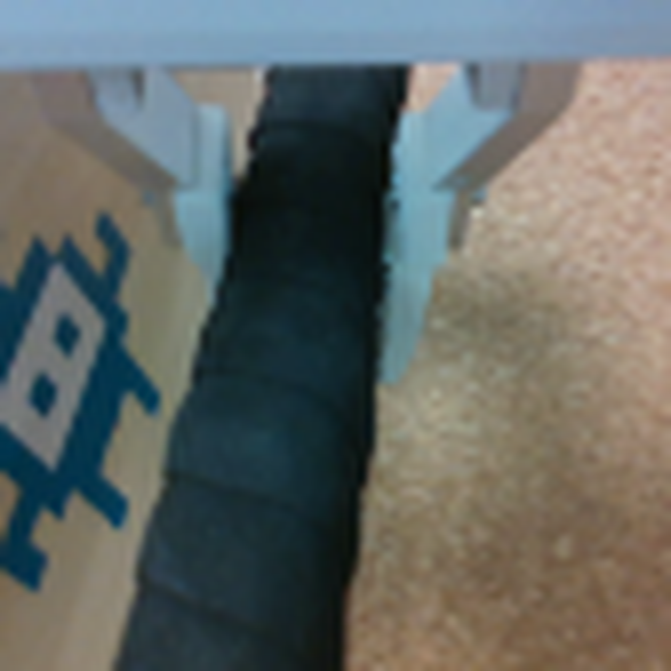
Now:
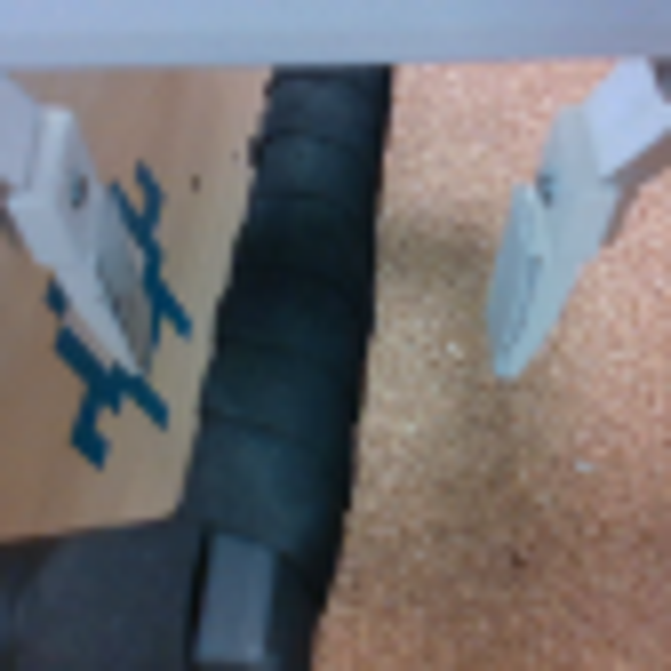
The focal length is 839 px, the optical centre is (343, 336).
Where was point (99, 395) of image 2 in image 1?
moved
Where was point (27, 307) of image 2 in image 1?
out of view
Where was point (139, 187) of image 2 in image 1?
moved
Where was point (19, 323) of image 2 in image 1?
out of view
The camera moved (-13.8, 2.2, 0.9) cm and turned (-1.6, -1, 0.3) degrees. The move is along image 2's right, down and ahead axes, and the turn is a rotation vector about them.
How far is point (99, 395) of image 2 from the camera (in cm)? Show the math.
In image 1: it moved, so can't triangulate
Depth ≈ 21.2 cm
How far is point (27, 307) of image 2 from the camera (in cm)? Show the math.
In image 1: out of view, so can't triangulate
Depth ≈ 18.7 cm
